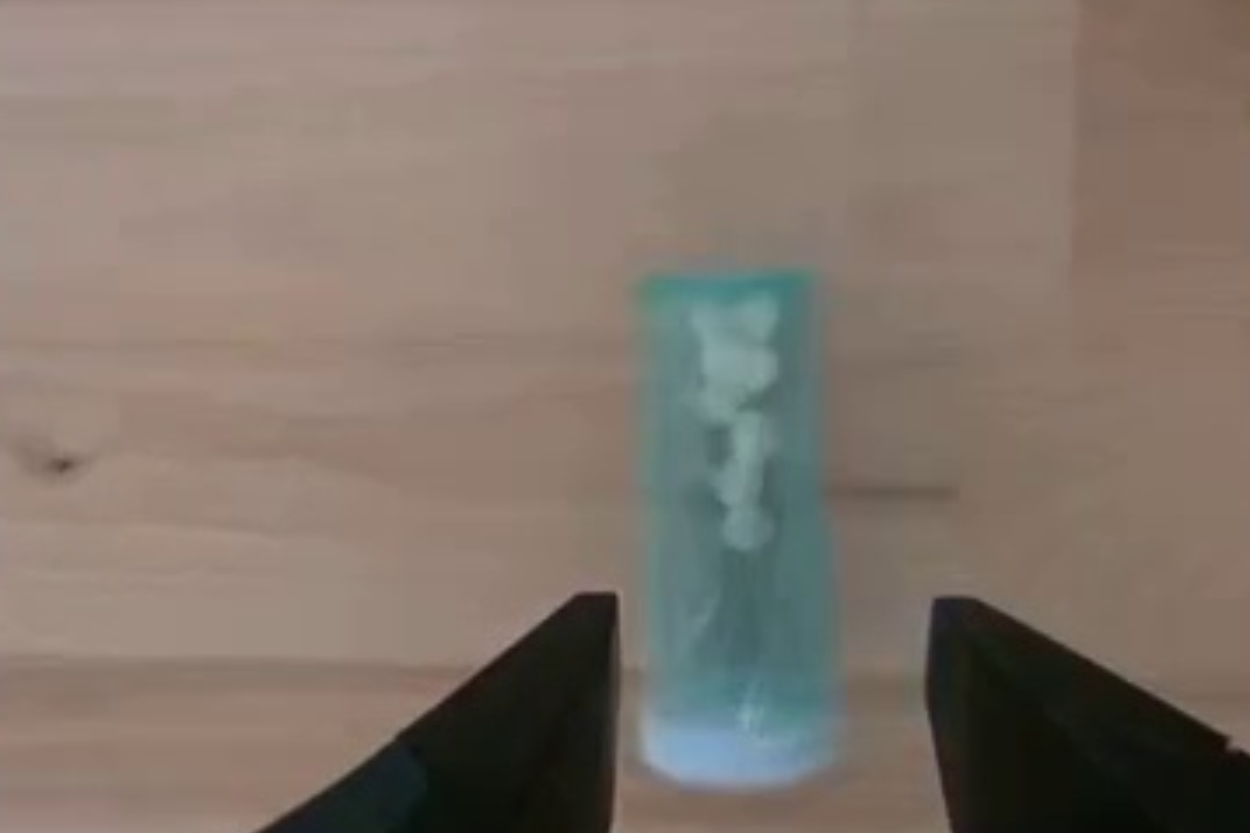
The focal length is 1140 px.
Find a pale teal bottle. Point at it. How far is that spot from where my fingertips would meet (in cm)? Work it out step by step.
Where the fingertips would meet: at (786, 644), depth: about 10.9 cm
Pale teal bottle: at (730, 498), depth: about 15.5 cm
Forward = object depth - fingertip depth = 15.5 - 10.9 = 4.6 cm
Right of the fingertips: about -0.3 cm
Down from the fingertips: about -1.2 cm
Straight-line distance = sqrt(forward^2 + right^2 + down^2) = sqrt(4.6^2 + (-0.3)^2 + (-1.2)^2) = 4.8 cm
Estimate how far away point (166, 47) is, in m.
0.150
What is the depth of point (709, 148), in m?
0.149
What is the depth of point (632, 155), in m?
0.149
